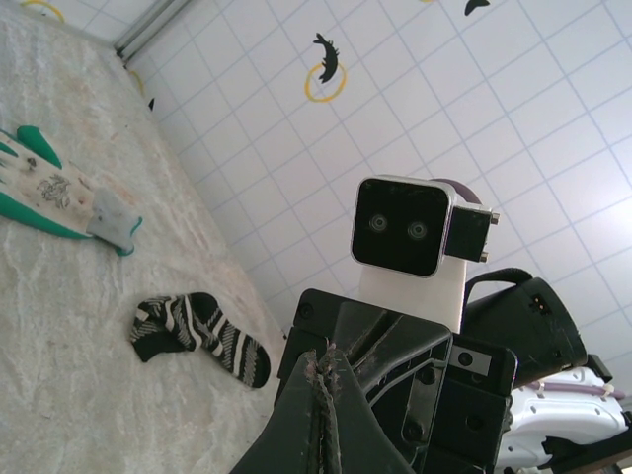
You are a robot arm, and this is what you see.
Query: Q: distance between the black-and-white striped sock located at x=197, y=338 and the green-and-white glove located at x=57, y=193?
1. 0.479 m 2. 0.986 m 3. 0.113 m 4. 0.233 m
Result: 4
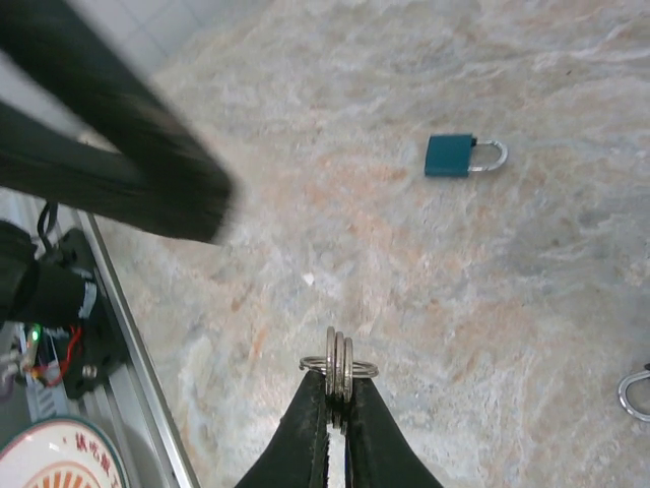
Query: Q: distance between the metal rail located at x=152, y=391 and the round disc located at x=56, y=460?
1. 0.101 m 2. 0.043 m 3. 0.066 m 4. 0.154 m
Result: 1
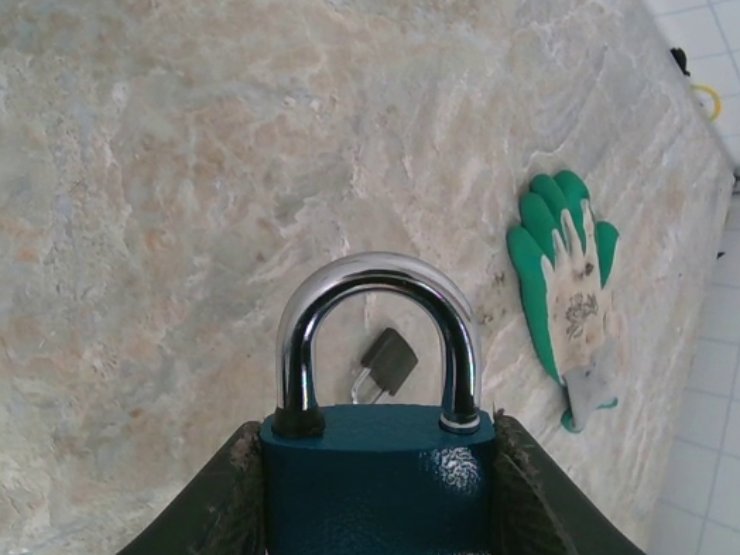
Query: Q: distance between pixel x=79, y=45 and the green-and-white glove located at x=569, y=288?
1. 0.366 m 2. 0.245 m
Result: 1
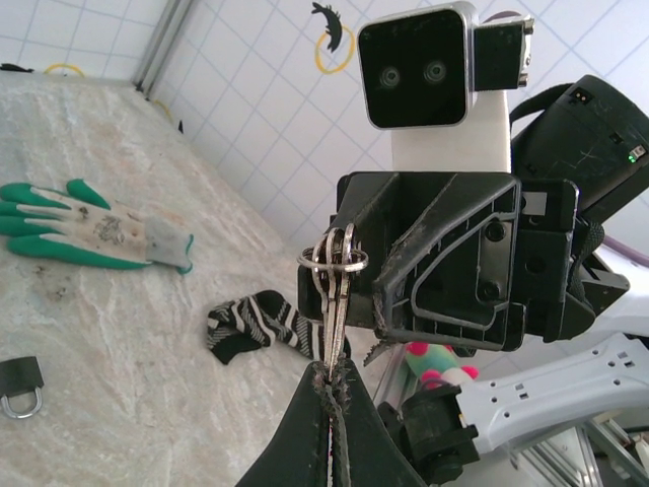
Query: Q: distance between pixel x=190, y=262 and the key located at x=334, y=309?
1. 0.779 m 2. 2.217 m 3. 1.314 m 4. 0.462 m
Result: 4
